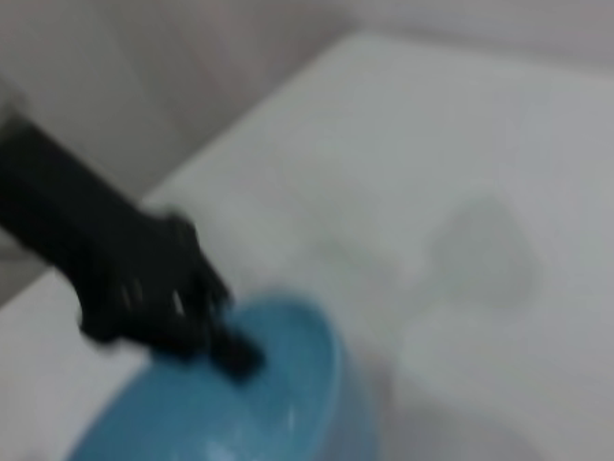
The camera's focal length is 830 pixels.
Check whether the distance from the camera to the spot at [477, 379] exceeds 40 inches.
nope
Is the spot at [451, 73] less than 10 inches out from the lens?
nope
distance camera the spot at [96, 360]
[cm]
~56.7 centimeters
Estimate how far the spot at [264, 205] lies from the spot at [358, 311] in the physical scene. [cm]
~17.3 centimeters
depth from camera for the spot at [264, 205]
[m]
~0.619 meters
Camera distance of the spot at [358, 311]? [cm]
~47.0 centimeters
